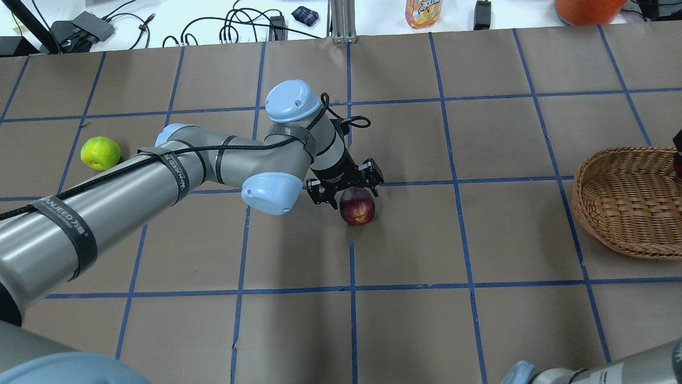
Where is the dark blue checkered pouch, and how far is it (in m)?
(308, 17), 1.208 m
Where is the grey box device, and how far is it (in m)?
(102, 29), 1.228 m
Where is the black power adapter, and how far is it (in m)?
(282, 34), 1.171 m
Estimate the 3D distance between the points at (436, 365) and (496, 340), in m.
0.129
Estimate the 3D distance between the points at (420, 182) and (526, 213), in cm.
24.2
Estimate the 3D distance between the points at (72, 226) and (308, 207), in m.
0.554
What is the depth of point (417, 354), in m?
0.722
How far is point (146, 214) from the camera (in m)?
0.420
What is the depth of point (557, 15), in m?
1.162
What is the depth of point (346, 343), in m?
0.740
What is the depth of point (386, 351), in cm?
72.7
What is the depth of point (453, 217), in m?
0.836
